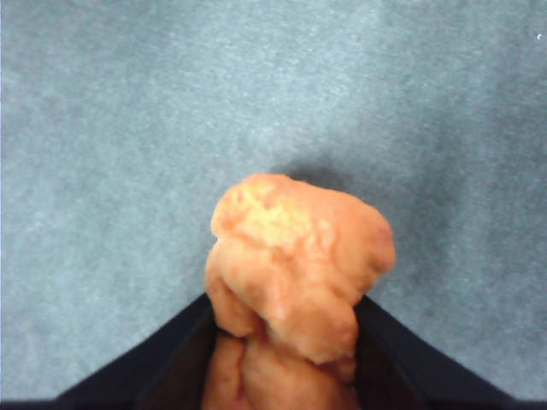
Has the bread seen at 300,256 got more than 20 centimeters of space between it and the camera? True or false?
false
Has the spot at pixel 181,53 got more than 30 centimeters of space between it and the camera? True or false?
false
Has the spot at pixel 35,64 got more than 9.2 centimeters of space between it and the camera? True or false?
true
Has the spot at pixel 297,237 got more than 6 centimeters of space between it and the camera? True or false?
true
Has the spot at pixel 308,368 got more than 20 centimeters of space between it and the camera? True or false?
false
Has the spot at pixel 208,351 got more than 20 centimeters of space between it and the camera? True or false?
false
